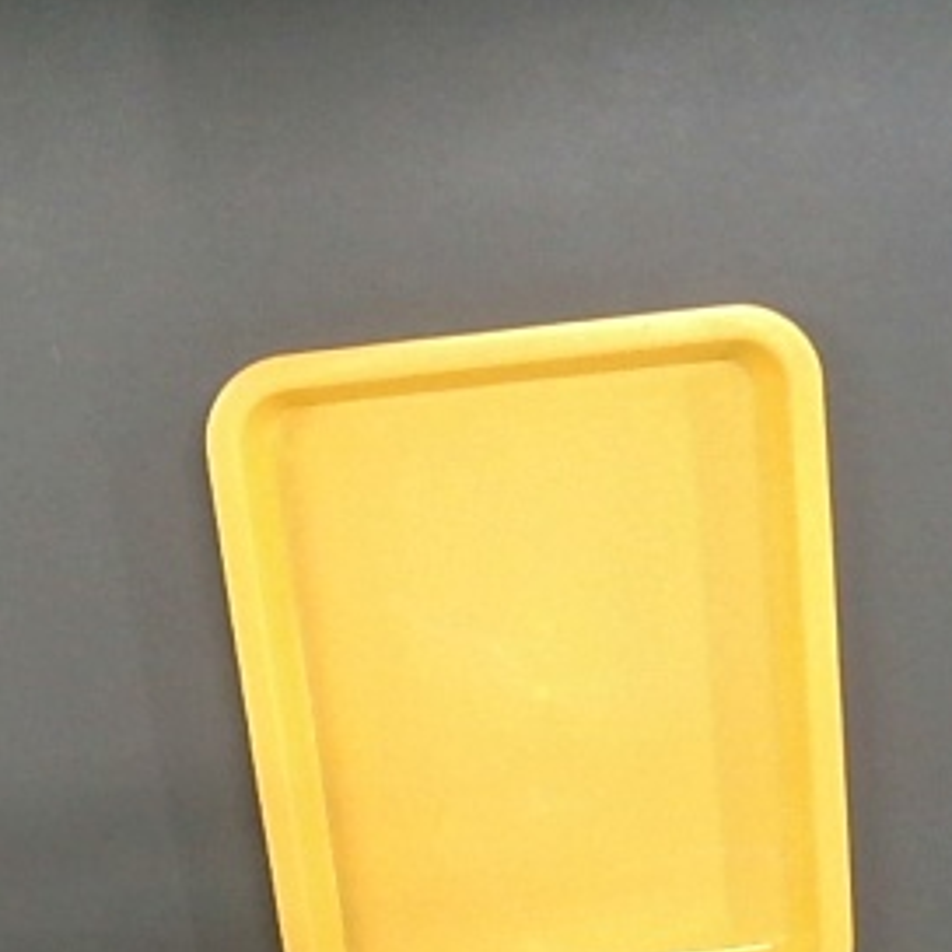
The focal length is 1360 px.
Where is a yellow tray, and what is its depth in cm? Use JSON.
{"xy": [533, 558], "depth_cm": 62.2}
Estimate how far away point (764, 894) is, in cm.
66.1
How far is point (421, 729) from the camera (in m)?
0.640
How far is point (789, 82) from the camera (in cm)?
57.9
